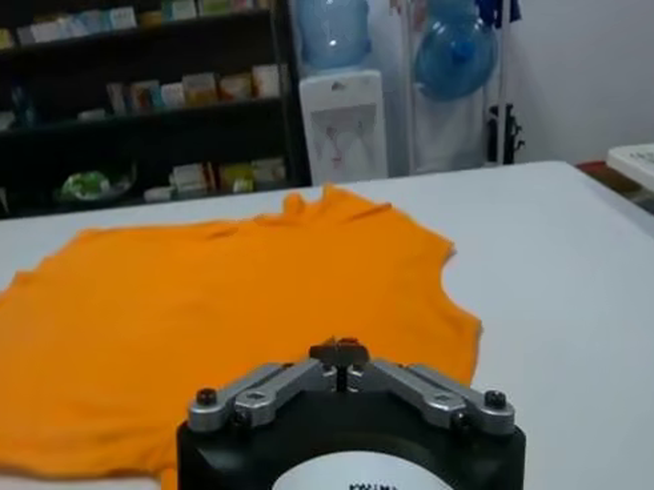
**Question:** What margin of depth does point (357,37) have over point (140,444) in m?
**Answer:** 1.27

**Question:** please estimate depth for point (24,325)
Use m.
**Answer:** 0.48

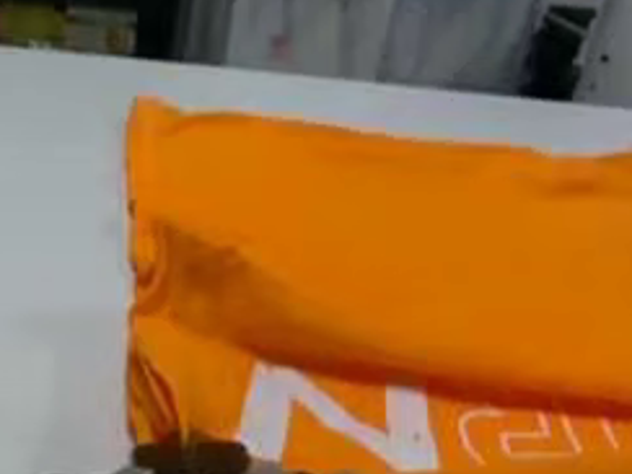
**Question:** What margin of depth does point (138,338) have over point (47,444) in m?
**Answer:** 0.04

**Question:** please estimate depth for point (133,169)
Use m.
**Answer:** 0.41

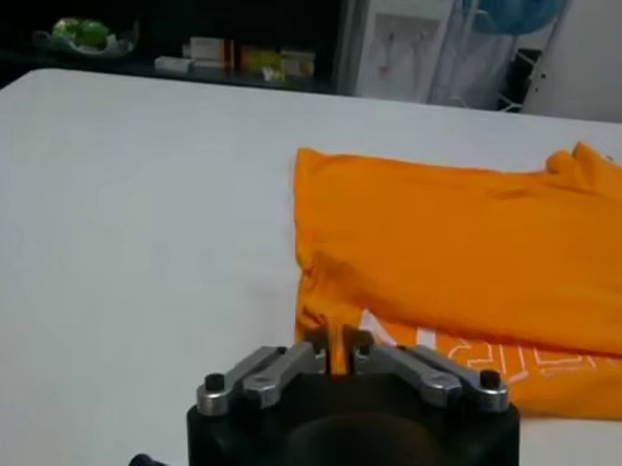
**Question:** What margin of depth does point (112,38) have over point (506,327) in m?
**Answer:** 1.26

**Question:** please estimate depth for point (137,251)
Use m.
**Answer:** 0.34

